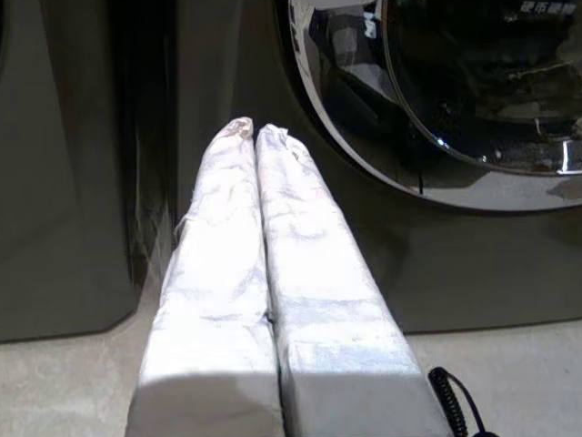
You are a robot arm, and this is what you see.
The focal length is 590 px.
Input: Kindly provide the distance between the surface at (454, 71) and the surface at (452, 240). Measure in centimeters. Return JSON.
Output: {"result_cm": 23.1}
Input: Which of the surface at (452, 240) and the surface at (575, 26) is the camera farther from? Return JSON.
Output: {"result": "surface at (452, 240)"}
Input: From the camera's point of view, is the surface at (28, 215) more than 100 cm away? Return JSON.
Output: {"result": false}
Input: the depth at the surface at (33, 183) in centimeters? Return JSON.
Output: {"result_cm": 51.4}
